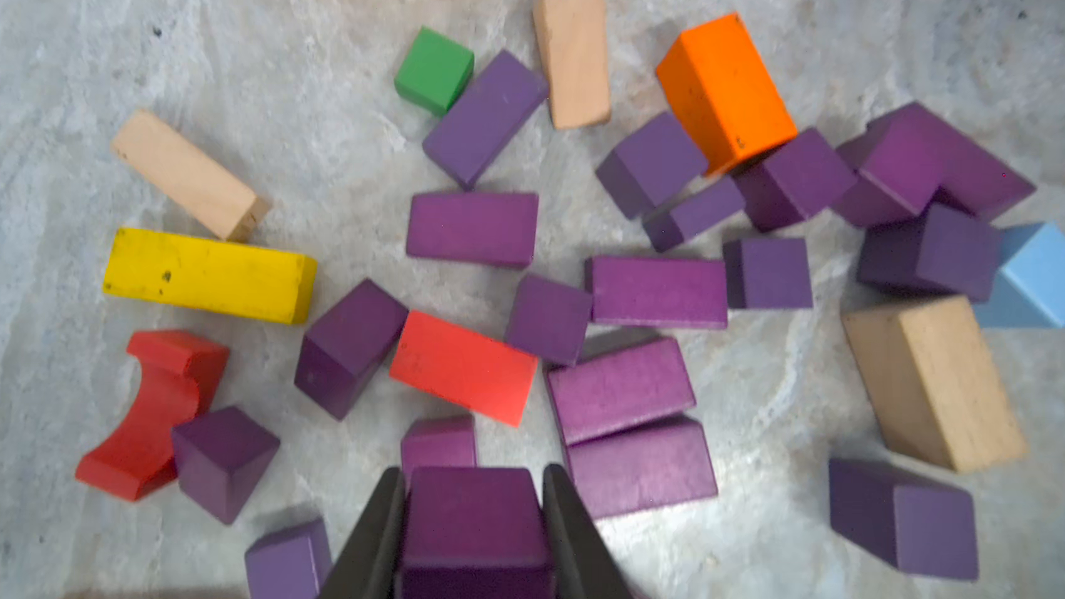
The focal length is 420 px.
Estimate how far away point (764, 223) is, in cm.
19.5
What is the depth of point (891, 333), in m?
0.173
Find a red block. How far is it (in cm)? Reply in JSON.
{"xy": [129, 465], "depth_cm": 16.8}
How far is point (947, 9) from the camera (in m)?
0.216
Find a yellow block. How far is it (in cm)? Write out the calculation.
Pixel: (179, 270)
Endpoints: (110, 258), (311, 292)
Apparent size = sqrt((311 - 110)^2 + (292 - 258)^2) = 204 px
True size ≈ 9.2 cm
Depth = focal length * true size / apparent size = 420 * 9.2 / 204 = 18.9 cm
